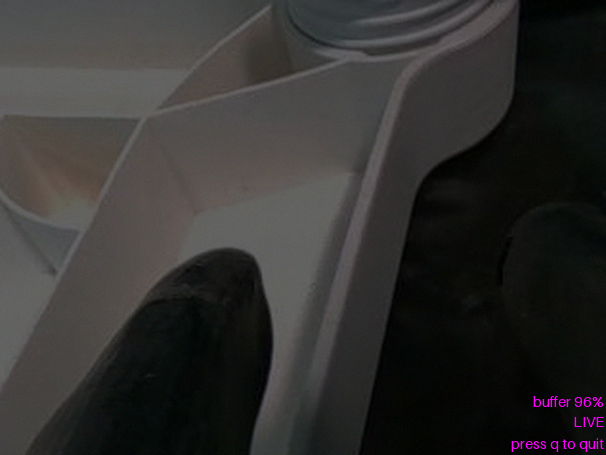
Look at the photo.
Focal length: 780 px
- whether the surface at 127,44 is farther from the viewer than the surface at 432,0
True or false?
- True
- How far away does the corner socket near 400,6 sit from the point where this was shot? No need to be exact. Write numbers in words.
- One hundred forty-nine millimetres
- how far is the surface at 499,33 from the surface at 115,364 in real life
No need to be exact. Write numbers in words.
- One hundred fifteen millimetres
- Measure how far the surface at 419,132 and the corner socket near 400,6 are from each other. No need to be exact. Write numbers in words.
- Twenty-six millimetres
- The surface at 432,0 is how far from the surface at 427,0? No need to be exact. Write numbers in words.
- One millimetre
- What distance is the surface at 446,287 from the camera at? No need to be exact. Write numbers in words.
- One hundred fifty-one millimetres
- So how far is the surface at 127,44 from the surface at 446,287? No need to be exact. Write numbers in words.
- One hundred seven millimetres
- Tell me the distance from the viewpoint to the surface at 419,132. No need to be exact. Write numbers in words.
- One hundred fifty-seven millimetres
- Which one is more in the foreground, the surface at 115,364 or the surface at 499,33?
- The surface at 115,364
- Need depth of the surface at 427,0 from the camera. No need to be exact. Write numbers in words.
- One hundred forty-eight millimetres
